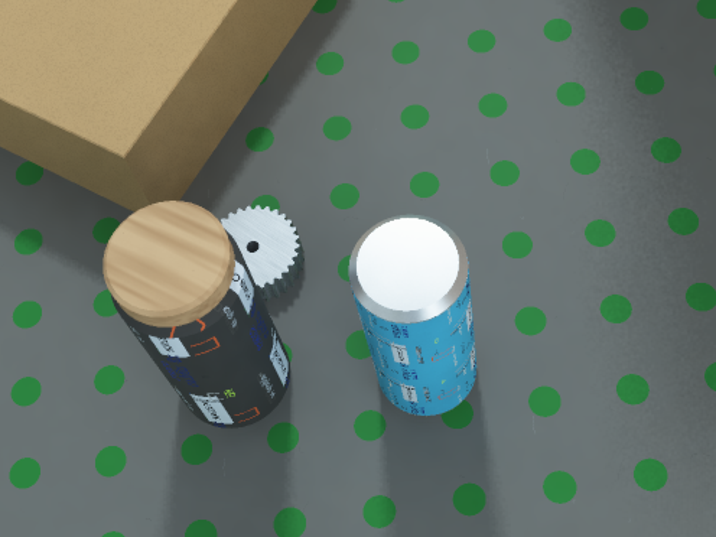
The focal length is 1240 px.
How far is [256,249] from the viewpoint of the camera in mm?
696

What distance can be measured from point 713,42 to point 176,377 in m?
0.377

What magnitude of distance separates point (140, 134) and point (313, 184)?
112 millimetres

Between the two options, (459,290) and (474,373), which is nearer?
(459,290)

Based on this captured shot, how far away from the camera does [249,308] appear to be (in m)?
0.566

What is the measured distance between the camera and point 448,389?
24.36 inches

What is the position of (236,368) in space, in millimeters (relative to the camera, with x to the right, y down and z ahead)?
(-58, 48, 590)

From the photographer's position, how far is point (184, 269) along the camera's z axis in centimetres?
53.3

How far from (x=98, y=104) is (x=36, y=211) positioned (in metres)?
0.100

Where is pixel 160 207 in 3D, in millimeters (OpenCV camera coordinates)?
(-87, -27, 548)

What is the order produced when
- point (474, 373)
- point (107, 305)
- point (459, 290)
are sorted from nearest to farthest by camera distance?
1. point (459, 290)
2. point (474, 373)
3. point (107, 305)

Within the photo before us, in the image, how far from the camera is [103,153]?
662 mm

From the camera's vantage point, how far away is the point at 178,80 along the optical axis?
667 millimetres

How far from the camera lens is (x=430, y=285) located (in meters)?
0.537

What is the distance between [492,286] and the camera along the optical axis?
2.228 ft

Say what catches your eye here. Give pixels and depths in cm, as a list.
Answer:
- jar (197, 312): 53.1 cm
- can (416, 312): 53.3 cm
- gear (267, 247): 68.4 cm

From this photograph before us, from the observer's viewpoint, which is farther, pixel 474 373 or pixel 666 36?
pixel 666 36

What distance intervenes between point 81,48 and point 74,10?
0.087ft
